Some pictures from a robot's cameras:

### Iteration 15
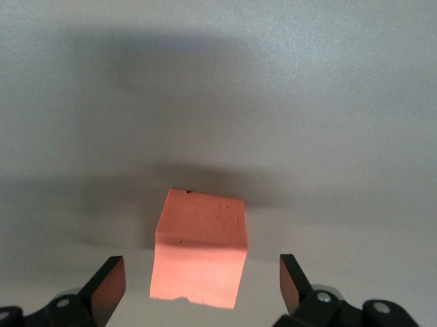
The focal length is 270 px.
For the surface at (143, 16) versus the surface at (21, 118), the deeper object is the surface at (21, 118).
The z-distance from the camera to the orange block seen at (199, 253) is 0.176m.
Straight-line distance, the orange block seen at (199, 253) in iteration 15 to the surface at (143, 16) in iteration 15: 0.166m.
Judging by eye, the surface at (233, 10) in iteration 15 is 0.177m from the camera.

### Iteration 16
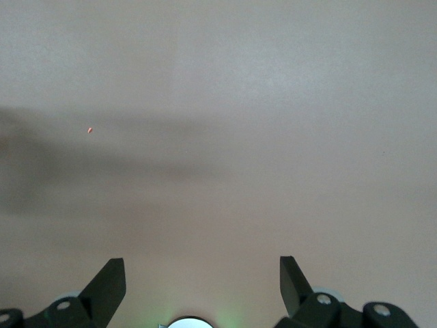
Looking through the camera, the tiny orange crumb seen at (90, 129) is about 0.577m away.
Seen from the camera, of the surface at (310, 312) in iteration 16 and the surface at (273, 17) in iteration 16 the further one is the surface at (273, 17) in iteration 16.

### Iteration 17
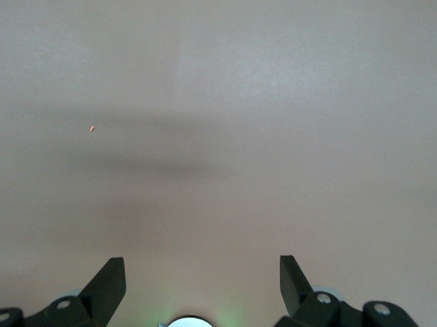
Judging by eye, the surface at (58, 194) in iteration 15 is 0.234m from the camera.
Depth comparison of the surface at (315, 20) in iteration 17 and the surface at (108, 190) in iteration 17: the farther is the surface at (108, 190) in iteration 17.
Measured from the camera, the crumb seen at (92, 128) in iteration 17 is 0.576m away.
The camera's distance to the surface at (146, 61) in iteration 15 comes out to 0.190m.
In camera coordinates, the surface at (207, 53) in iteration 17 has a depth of 0.532m.
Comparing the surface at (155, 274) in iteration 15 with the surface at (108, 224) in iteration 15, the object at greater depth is the surface at (108, 224) in iteration 15.
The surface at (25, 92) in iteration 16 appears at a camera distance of 0.559m.
